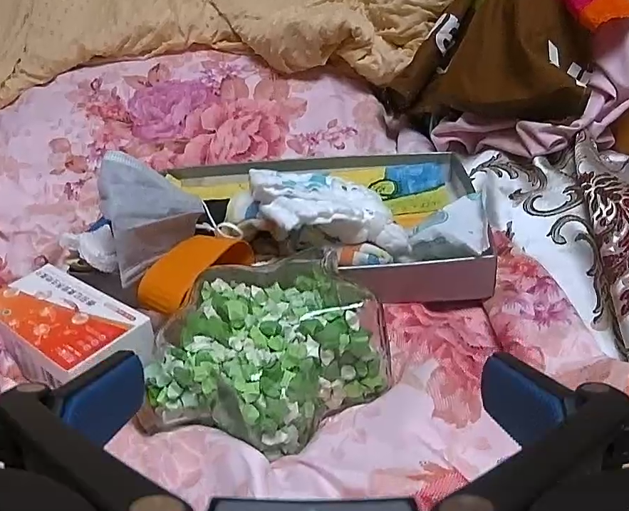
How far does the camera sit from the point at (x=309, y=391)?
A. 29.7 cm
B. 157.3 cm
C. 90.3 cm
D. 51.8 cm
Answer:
A
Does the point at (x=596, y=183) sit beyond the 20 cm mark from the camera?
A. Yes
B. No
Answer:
A
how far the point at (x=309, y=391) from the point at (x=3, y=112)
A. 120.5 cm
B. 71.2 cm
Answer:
B
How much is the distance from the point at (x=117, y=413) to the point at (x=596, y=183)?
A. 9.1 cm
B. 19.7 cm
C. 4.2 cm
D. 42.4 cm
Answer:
D
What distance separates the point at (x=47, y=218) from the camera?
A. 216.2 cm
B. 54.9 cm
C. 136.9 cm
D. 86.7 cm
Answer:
B
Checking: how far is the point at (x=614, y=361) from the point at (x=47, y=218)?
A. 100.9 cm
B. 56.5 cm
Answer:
B
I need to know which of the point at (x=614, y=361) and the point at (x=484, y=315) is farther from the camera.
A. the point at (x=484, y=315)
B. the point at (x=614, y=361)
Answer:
A
